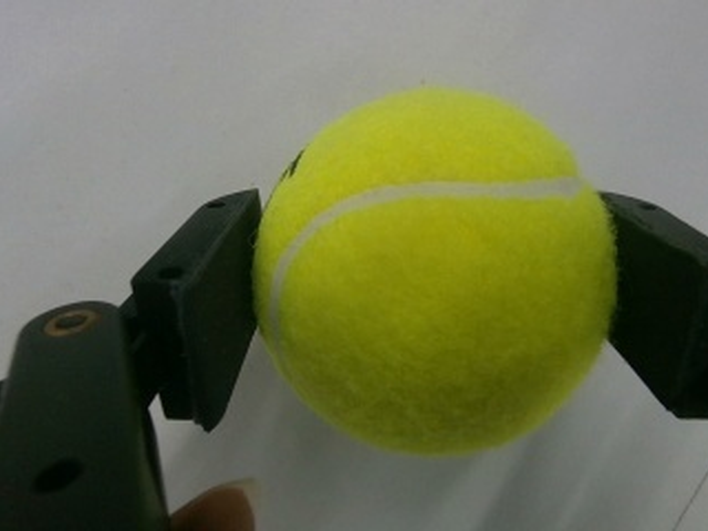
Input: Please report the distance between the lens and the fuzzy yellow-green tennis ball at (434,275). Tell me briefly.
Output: That's 7.0 cm.
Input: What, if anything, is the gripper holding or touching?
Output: The gripper is holding a yellow-green tennis ball between its jaws.
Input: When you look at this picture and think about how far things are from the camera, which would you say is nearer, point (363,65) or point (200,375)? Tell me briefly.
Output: Point (200,375).
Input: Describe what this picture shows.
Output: A black two-jawed gripper holds a fuzzy yellow-green tennis ball with a white seam over a pale surface, with a fingertip visible at the bottom edge.
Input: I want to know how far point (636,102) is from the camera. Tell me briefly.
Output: It's 13.5 cm away.
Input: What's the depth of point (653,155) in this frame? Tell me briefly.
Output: I'd estimate 13.3 cm.
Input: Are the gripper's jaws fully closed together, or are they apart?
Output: The jaws are apart, closed only as far as the object between them allows.
